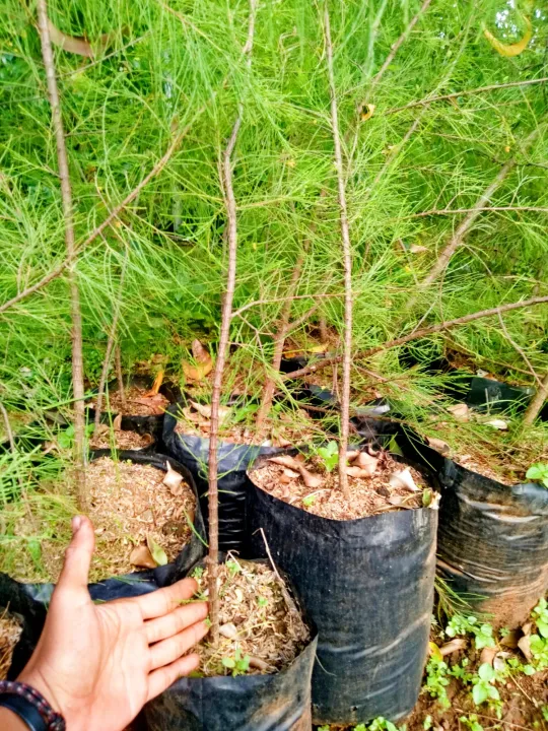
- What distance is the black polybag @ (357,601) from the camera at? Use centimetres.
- 66.8 centimetres
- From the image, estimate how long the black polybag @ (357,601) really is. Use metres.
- 0.330 metres
